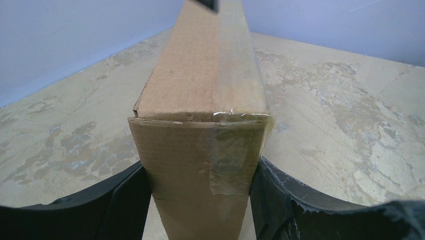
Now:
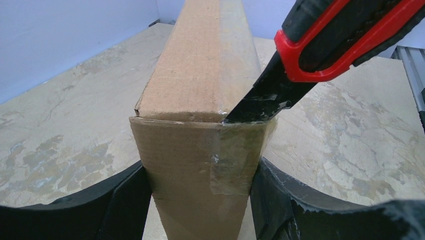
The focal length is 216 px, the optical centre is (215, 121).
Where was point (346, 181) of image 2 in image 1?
[378, 193]
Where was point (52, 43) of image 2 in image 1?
[90, 34]
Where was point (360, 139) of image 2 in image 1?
[395, 151]
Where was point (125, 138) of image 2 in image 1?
hidden
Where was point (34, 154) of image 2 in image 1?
[70, 138]
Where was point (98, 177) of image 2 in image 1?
[128, 165]
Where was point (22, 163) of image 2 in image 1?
[59, 145]
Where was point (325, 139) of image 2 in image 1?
[356, 147]
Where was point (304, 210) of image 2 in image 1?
on the gripper
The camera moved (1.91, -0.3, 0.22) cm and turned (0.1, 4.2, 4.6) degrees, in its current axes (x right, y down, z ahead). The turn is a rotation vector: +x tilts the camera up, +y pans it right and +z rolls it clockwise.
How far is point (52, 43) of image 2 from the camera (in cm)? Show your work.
In image 1: (90, 34)
Lens distortion: small
With the camera's turn undone = (90, 34) rotated by (-0.1, -4.2, -4.6) degrees = (61, 42)
Parallax in x = 61 - 52 = 9 px, too small to triangulate
Estimated depth ~ 49.3 cm
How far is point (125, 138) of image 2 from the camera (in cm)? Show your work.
In image 1: hidden, so can't triangulate
Estimated depth ~ 33.3 cm
